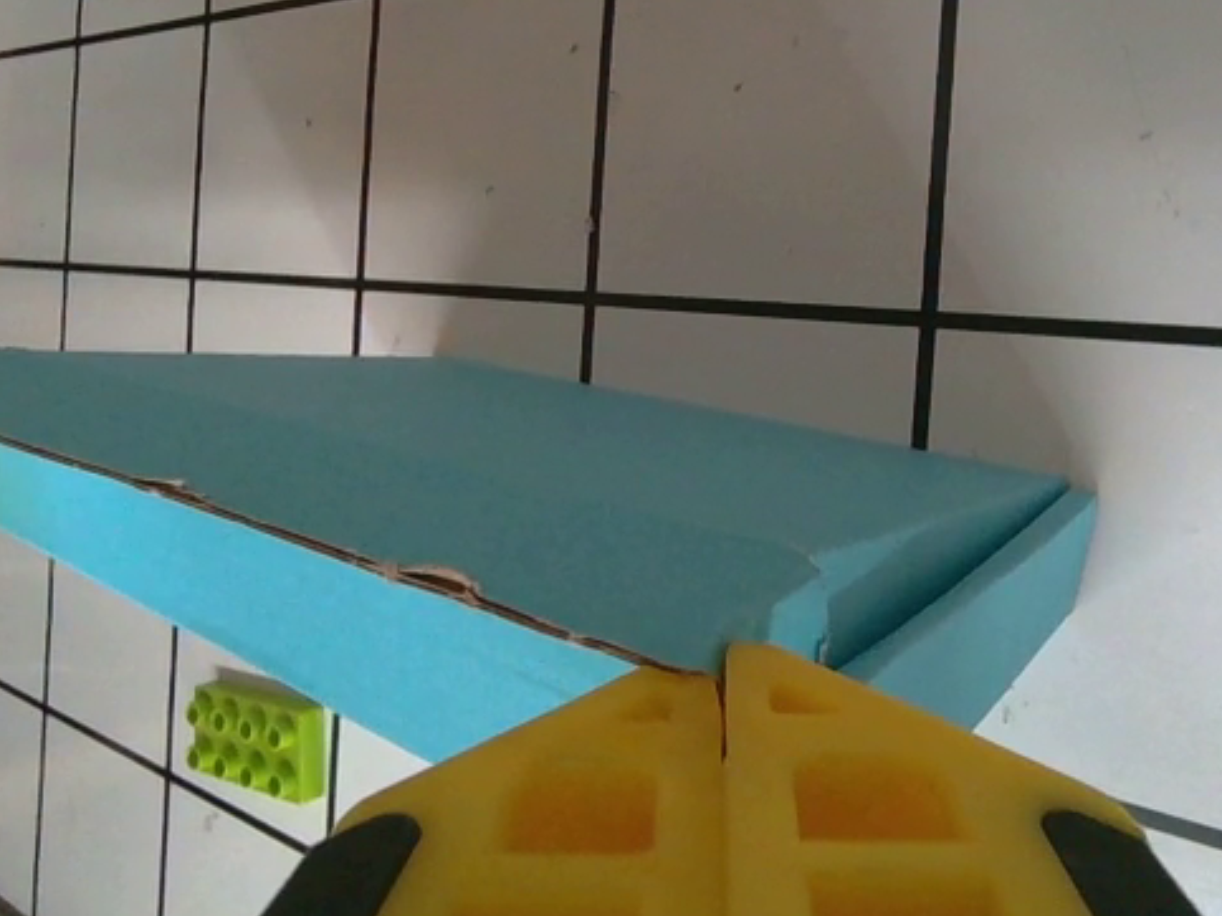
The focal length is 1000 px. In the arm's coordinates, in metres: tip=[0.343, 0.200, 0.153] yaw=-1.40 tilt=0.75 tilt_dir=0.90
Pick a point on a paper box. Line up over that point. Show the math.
Paper box: pixel (474, 509)
Going straight down, the gripper lands at: (911, 618)
Offset right in the picture ~ -0.044 m
Offset up in the picture ~ 0.017 m
Picture right, in the arm's axes = (cos(yaw), sin(yaw)) = (cos(-1.40), sin(-1.40)) = (0.170, -0.985)
Picture up, in the arm's axes = (-sin(yaw), cos(yaw)) = (0.985, 0.170)
Move = offset right * picture right + offset up * picture up = -0.044 * (0.170, -0.985) + 0.017 * (0.985, 0.170) = (0.009, 0.046) m
Goal = tip + move = (0.343, 0.200) + (0.009, 0.046) = (0.352, 0.246) m
Distance to move = sqrt(0.009**2 + 0.046**2) = 0.047 m
Lined up before moving (within 0.02 m)? 0.047 >= 0.02, so no
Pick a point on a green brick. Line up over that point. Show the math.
Green brick: pixel (259, 735)
Going straight down, the gripper lands at: (911, 618)
Offset right in the picture ~ -0.273 m
Offset up in the picture ~ -0.081 m
Picture right, in the arm's axes = (cos(yaw), sin(yaw)) = (cos(-1.40), sin(-1.40)) = (0.170, -0.985)
Picture up, in the arm's axes = (-sin(yaw), cos(yaw)) = (0.985, 0.170)
Move = offset right * picture right + offset up * picture up = -0.273 * (0.170, -0.985) + (-0.081) * (0.985, 0.170) = (-0.126, 0.255) m
Goal = tip + move = (0.343, 0.200) + (-0.126, 0.255) = (0.217, 0.455) m
Distance to move = sqrt((-0.126)**2 + 0.255**2) = 0.284 m
Lined up before moving (within 0.02 m)? 0.284 >= 0.02, so no
